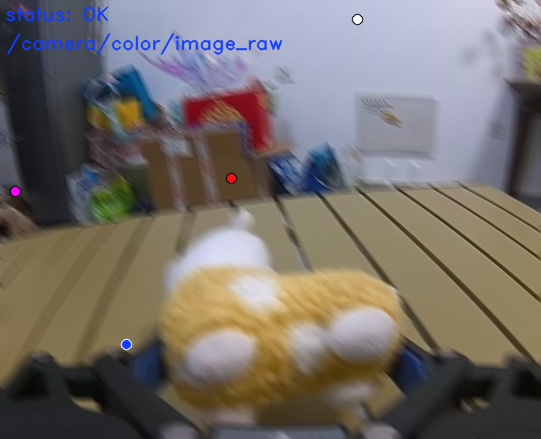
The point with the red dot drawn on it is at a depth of 144.7 cm.
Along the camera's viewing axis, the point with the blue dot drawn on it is 21.4 cm out.
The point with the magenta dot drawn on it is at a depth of 225.9 cm.
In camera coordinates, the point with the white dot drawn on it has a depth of 158.8 cm.
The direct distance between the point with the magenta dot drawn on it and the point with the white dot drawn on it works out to 278.1 cm.
